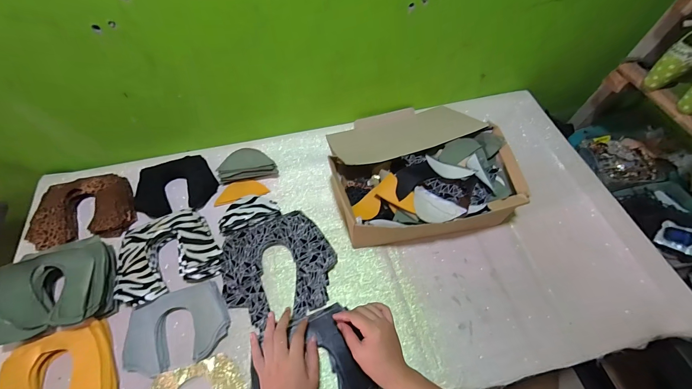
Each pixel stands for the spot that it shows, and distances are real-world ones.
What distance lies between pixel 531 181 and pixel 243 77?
2.109ft

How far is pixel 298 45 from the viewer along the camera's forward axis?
1.788 ft

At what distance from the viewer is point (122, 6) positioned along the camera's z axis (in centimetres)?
42.5

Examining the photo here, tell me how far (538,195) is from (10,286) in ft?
3.175

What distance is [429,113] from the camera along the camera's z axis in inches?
28.94

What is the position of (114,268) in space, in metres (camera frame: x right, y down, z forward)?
(-0.411, 0.131, 0.519)

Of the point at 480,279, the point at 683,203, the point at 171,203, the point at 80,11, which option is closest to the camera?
the point at 80,11

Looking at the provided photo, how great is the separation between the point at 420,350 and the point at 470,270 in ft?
0.582

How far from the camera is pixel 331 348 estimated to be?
1.537 ft

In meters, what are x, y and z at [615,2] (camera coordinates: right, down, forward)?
(0.584, -0.417, 0.633)

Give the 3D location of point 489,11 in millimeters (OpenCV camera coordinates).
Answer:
(287, -367, 585)

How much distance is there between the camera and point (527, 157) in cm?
66.8

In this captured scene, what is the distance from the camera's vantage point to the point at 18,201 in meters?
0.623

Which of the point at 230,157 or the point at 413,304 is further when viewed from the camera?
the point at 230,157

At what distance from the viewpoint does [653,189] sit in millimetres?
745

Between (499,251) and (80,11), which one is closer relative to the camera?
(80,11)

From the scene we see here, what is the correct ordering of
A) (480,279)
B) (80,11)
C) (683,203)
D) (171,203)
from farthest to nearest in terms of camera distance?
(683,203)
(171,203)
(480,279)
(80,11)

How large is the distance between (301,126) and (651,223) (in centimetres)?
84.5

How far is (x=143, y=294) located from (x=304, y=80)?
483 mm

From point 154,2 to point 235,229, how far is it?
387mm

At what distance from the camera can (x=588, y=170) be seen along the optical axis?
25.59 inches

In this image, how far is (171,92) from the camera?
0.553 metres

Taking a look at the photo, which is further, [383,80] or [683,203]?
[683,203]
